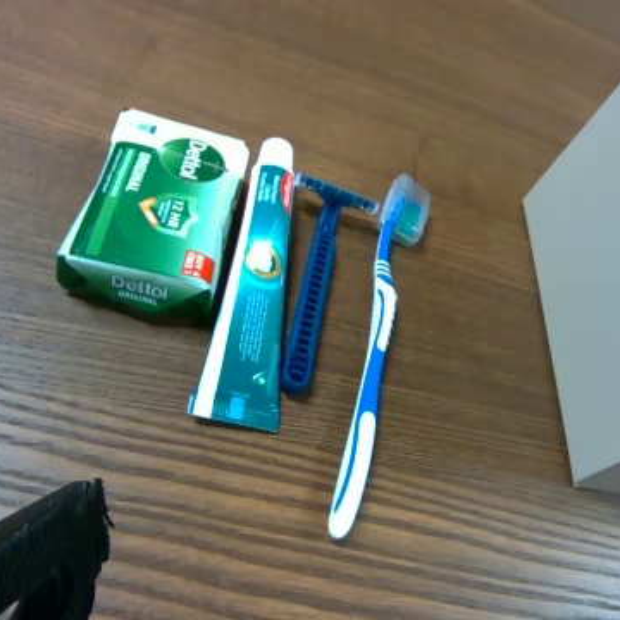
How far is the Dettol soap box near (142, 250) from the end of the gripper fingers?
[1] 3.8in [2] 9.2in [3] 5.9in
[3] 5.9in
